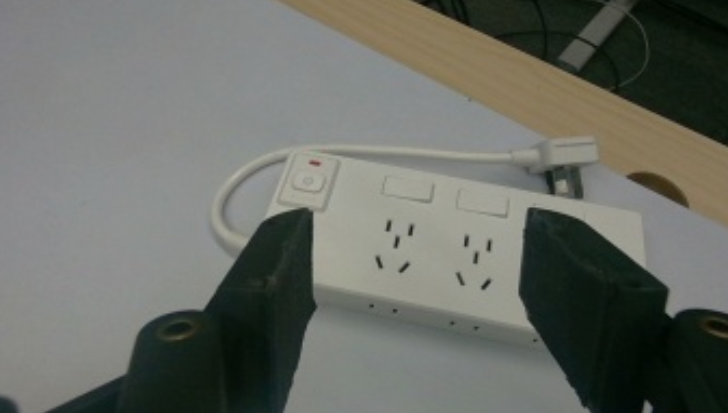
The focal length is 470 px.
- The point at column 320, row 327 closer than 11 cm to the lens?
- No
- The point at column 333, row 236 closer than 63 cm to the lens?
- Yes
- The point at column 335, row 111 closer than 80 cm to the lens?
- Yes
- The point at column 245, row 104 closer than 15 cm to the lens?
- No
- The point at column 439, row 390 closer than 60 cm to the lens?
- Yes
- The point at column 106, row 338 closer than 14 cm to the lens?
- No
